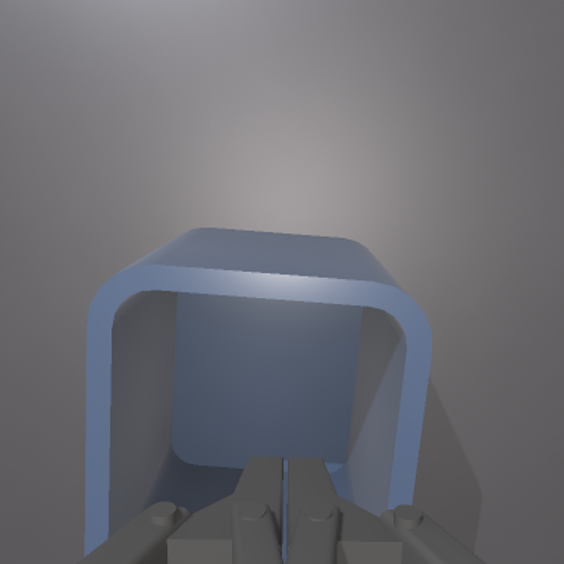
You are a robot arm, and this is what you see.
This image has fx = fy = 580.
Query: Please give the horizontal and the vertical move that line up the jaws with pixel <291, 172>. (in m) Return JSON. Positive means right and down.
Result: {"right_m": 0.00, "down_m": -0.07}
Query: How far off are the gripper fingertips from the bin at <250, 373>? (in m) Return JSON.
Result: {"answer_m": 0.10}
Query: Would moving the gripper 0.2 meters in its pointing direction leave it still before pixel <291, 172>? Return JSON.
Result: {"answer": false}
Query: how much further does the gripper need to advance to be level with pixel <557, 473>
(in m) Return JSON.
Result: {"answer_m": 0.10}
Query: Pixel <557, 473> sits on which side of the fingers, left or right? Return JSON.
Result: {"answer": "right"}
